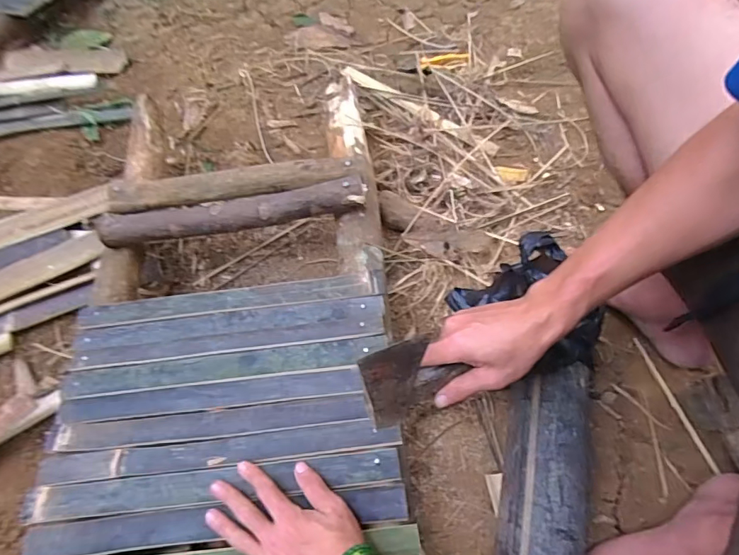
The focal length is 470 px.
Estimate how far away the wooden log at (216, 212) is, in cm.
66.8
